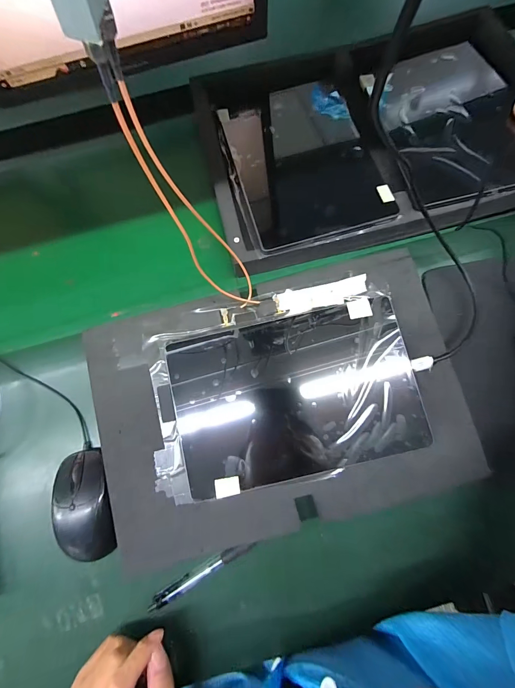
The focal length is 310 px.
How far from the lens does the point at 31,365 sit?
0.373 metres

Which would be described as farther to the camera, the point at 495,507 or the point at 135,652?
the point at 495,507

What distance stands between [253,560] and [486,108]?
0.607 meters

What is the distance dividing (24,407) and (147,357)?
0.164 metres

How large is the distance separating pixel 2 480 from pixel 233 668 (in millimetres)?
322

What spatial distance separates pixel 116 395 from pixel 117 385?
0.42 inches

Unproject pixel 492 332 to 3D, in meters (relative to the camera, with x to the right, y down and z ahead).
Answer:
(0.293, -0.015, 0.388)

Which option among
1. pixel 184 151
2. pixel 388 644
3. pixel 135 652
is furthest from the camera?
pixel 184 151

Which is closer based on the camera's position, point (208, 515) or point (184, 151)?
point (208, 515)

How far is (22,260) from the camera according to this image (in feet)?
1.312

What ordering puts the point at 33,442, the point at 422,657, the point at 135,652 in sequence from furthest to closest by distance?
the point at 33,442 → the point at 135,652 → the point at 422,657

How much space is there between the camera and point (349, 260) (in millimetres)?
369

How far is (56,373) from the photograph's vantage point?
14.73 inches

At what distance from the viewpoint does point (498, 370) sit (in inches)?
14.95

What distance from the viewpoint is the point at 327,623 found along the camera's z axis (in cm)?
31.8

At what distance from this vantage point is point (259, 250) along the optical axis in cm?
36.3

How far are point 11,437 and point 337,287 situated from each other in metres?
0.416

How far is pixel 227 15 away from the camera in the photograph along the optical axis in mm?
387

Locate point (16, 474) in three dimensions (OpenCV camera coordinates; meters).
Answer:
(-0.276, 0.149, 0.357)

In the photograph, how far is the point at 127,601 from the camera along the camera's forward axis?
0.322m

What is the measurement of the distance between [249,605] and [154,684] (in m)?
0.101

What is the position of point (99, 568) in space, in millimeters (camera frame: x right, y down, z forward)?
(-169, 239, 331)

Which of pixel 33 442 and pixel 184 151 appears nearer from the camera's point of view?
pixel 33 442
